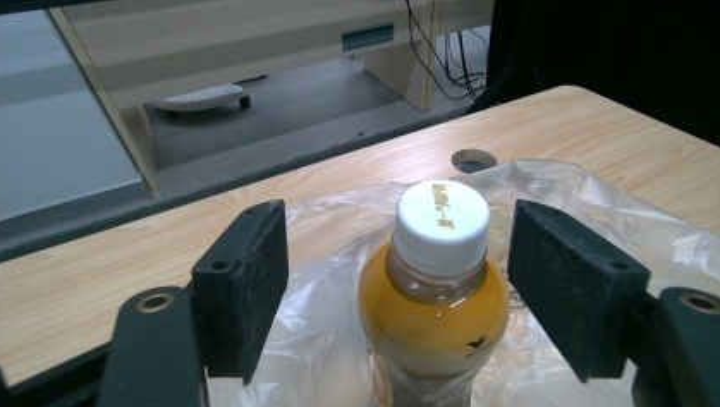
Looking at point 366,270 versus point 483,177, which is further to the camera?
point 483,177

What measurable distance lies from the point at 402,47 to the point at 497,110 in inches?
50.14

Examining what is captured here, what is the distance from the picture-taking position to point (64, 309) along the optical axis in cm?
28.9

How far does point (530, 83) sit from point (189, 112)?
1.500 m

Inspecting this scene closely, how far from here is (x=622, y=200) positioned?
0.241 meters

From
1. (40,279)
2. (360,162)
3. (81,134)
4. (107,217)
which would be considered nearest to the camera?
(40,279)

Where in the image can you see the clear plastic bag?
[598, 212]

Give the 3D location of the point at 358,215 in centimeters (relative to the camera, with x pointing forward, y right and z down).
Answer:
(25.4, -0.1, 0.8)

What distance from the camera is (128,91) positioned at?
1.139 m

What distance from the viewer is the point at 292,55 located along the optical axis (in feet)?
4.260

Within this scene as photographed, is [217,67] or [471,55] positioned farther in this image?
[471,55]

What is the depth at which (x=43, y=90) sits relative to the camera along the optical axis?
1019mm

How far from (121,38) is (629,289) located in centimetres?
131.4

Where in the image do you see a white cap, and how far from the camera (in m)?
(442, 236), 0.109 m

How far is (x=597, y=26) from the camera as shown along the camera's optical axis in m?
1.218

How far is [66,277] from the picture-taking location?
0.312 meters

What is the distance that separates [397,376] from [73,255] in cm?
33.0

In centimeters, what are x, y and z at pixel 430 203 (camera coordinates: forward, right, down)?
(11.8, 2.2, 0.0)

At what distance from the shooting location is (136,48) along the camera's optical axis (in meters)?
1.082
